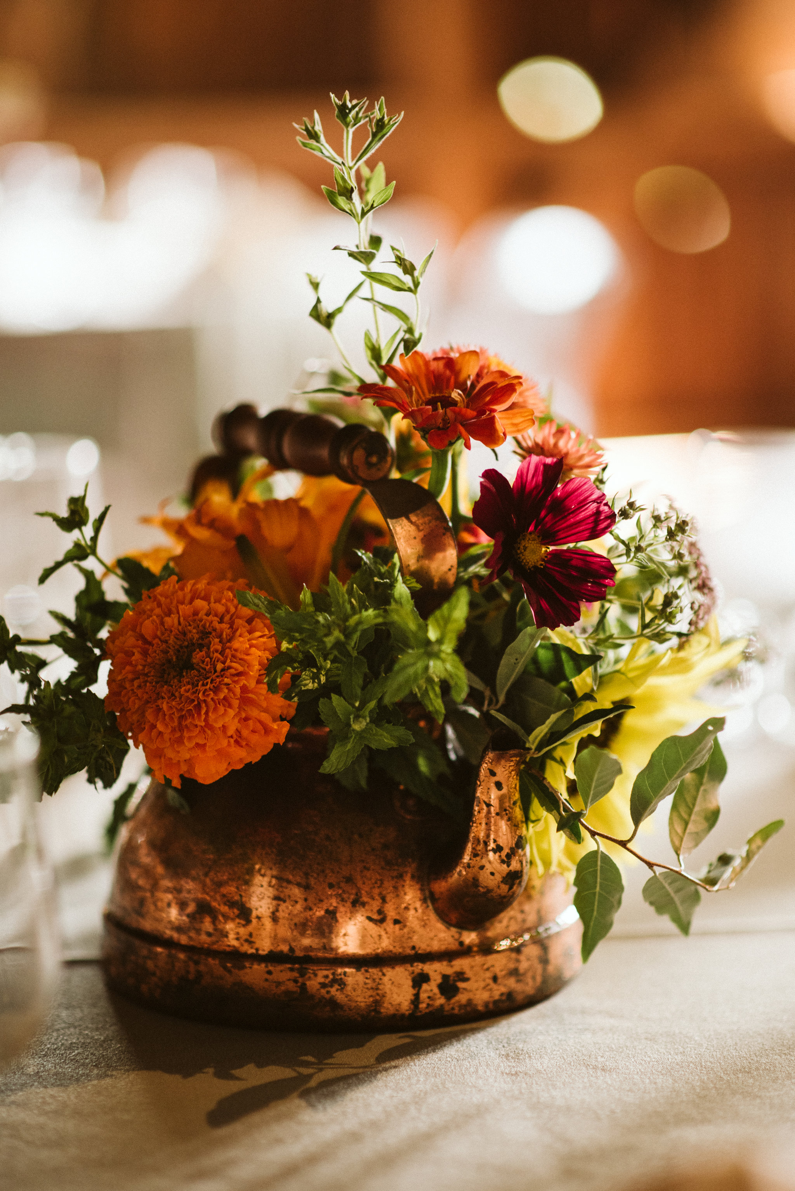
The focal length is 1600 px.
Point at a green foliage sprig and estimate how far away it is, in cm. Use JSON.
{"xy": [367, 247], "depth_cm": 58.6}
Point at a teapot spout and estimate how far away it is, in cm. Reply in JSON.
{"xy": [486, 849], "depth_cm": 56.4}
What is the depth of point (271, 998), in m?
0.585
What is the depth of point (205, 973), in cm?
59.3
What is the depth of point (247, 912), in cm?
58.2
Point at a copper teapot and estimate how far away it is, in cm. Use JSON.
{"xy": [332, 851], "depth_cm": 58.2}
